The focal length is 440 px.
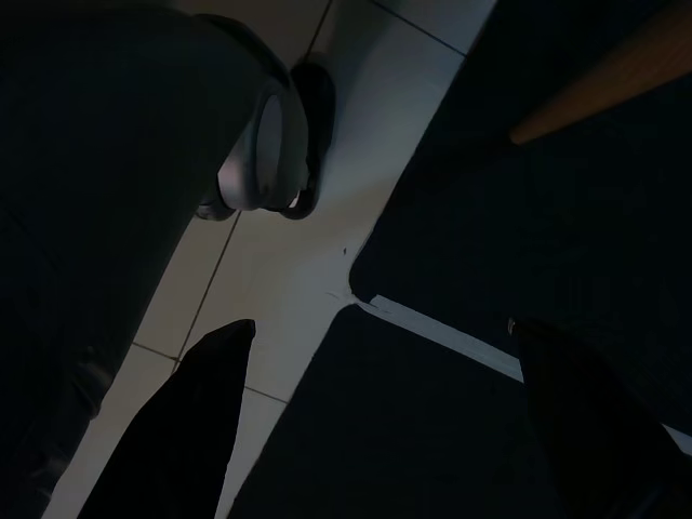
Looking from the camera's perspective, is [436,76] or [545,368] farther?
[436,76]

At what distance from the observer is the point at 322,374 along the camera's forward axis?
2.295 feet

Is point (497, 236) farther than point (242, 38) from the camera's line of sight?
Yes

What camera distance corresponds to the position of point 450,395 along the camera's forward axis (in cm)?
71.3

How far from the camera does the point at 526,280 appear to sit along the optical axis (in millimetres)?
652

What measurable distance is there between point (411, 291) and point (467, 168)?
195mm

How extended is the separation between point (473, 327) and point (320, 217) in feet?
0.948

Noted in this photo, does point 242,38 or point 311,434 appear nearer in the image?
point 242,38

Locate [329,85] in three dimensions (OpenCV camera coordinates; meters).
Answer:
(-0.022, -0.209, 0.557)

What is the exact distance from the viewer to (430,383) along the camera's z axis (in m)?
0.706

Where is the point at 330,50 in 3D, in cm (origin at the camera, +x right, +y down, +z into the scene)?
(-2.0, -25.1, 54.9)

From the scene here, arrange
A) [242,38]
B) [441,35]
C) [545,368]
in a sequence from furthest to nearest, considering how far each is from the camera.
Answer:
1. [441,35]
2. [242,38]
3. [545,368]

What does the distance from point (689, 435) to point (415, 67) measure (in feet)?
2.456

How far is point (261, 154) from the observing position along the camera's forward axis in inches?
9.44

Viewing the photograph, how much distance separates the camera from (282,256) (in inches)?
25.03

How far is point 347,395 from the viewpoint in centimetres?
71.1

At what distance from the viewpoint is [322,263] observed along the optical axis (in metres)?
0.639

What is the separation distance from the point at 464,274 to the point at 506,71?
28.0 centimetres

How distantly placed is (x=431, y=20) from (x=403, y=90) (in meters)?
0.087

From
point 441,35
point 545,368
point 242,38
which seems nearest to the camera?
point 545,368

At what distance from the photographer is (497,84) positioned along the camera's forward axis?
0.568 metres

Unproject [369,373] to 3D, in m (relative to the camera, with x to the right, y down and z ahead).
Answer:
(0.036, 0.198, 0.699)

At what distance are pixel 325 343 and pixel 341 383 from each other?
7.7cm
